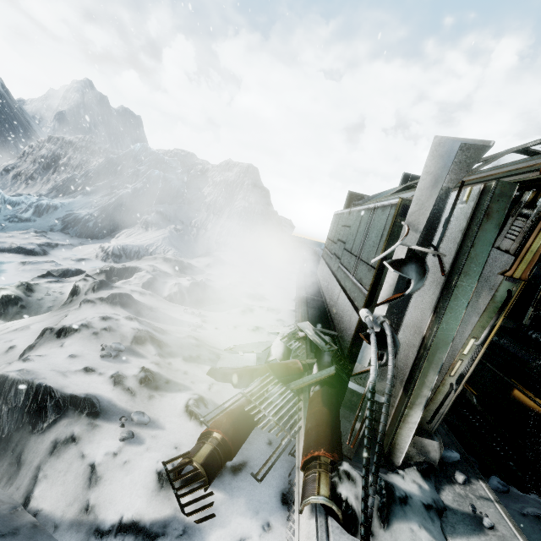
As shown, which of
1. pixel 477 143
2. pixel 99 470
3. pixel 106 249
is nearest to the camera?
pixel 477 143

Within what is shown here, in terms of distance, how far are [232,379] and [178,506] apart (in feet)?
4.90

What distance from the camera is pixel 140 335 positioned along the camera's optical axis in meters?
3.60

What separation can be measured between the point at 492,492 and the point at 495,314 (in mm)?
1891

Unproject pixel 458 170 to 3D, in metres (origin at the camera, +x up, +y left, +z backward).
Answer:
(0.75, -1.42, -2.04)

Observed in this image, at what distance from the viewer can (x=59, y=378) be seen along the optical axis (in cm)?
263

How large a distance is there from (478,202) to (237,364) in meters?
3.32

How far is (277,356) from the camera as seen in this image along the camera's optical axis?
4.22 meters

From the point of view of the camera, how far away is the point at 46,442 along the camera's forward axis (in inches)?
91.0

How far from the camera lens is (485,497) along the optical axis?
8.30 feet

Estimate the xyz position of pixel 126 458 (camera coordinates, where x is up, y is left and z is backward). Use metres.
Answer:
(-1.58, 1.21, -2.27)

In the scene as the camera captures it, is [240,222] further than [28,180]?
No

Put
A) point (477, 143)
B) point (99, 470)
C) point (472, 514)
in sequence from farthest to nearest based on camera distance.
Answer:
point (472, 514), point (99, 470), point (477, 143)

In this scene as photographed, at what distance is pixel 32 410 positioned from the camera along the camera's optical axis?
2398 millimetres

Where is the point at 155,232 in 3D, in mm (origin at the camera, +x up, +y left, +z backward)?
(1811, 5432, -12734)

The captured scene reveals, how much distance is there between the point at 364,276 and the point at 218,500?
3.50 meters

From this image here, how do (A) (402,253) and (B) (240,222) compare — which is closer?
(A) (402,253)

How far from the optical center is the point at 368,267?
14.4ft

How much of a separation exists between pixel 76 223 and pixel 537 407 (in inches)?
641

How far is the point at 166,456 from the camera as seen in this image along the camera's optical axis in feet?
7.68

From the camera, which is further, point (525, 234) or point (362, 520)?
point (525, 234)

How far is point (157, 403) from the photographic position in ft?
9.27

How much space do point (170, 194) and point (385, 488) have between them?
50.7 ft
